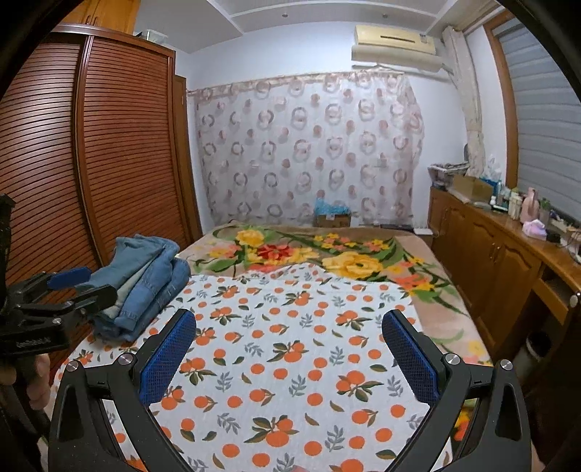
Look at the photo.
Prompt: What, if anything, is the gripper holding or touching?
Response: The gripper is not visibly holding anything.

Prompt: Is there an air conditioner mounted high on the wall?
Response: Yes, an air conditioner is mounted high on the wall.

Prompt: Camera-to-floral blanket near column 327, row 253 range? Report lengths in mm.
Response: Approximately 1264 mm.

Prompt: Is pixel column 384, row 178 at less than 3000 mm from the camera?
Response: Yes.

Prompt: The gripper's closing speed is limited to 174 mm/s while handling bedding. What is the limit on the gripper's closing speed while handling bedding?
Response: 174 mm/s

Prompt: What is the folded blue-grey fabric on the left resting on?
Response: The bed with the floral cover.

